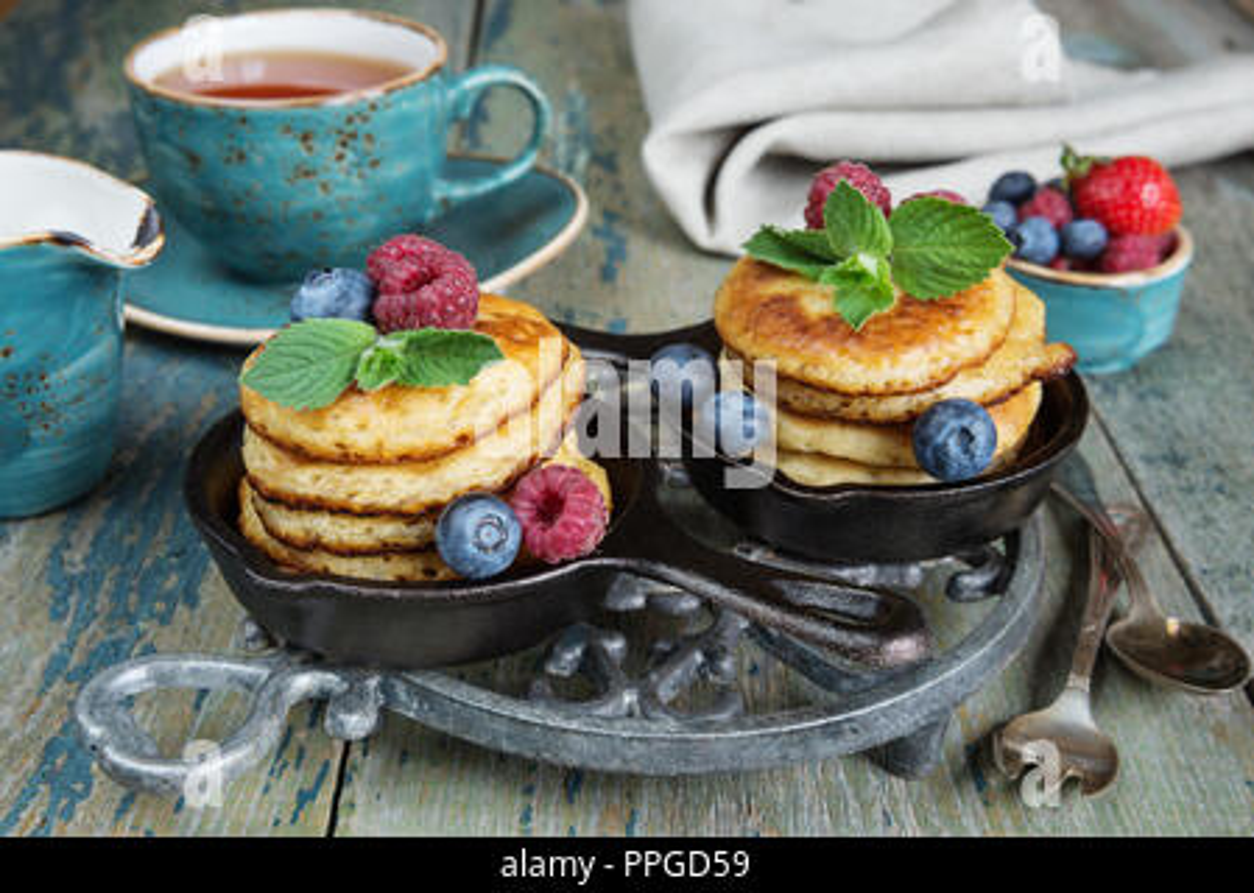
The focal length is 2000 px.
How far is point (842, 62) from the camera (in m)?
0.627
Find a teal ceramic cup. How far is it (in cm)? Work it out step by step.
Location: (311, 143)
Edge pixels: (143, 149), (546, 132)
Apparent span = √((546 − 143)² + (149 − 132)²) = 403 px
True span ≈ 10.8 cm
Depth = focal length × true span / apparent span = 2000 × 10.8 / 403 = 53.6 cm
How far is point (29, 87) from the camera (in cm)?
74.3
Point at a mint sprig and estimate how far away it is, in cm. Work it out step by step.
Location: (886, 252)
Edge pixels: (749, 255), (1012, 249)
Apparent span = √((1012 − 749)² + (255 − 249)²) = 263 px
True span ≈ 5.7 cm
Depth = focal length × true span / apparent span = 2000 × 5.7 / 263 = 43.3 cm
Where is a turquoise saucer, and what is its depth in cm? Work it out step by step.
Location: (261, 308)
Edge pixels: (127, 313), (585, 207)
Apparent span = √((585 − 127)² + (313 − 207)²) = 470 px
True span ≈ 13.2 cm
Depth = focal length × true span / apparent span = 2000 × 13.2 / 470 = 56.2 cm
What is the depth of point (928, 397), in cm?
42.5
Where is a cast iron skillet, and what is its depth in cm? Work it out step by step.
Location: (526, 593)
Edge pixels: (219, 565), (923, 620)
Apparent span = √((923 − 219)² + (620 − 565)²) = 706 px
True span ≈ 13.7 cm
Depth = focal length × true span / apparent span = 2000 × 13.7 / 706 = 38.8 cm
